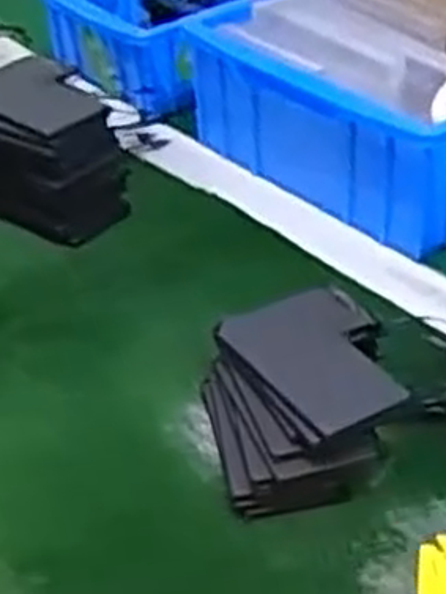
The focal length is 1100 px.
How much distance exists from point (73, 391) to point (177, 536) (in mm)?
116

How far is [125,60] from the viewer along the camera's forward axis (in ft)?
2.59

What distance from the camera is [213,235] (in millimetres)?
666

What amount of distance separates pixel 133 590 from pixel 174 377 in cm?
13.6

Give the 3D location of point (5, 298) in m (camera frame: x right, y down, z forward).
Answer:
(-0.122, 0.002, 0.627)

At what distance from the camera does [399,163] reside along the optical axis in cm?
62.4

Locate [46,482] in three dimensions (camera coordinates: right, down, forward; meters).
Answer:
(-0.079, 0.083, 0.489)

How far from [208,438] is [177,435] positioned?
1.5cm

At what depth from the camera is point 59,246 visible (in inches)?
25.94

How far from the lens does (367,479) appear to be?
1.585ft

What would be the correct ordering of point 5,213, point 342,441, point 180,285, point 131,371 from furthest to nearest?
point 5,213, point 180,285, point 131,371, point 342,441

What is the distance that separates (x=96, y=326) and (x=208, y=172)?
0.19 metres

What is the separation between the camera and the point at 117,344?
1.884 feet

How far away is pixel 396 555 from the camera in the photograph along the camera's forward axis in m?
0.45

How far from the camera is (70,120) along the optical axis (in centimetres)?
63.9

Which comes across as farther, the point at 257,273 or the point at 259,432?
the point at 257,273

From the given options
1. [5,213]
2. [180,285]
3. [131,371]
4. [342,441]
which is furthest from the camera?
[5,213]

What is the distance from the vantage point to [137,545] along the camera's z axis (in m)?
0.46

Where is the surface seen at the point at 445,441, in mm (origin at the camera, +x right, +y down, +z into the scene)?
(103, 67, 508)

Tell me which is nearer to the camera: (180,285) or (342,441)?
(342,441)

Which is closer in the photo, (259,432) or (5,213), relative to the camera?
(259,432)

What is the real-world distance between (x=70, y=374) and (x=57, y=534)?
0.380ft

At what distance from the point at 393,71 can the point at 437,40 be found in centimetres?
4.6
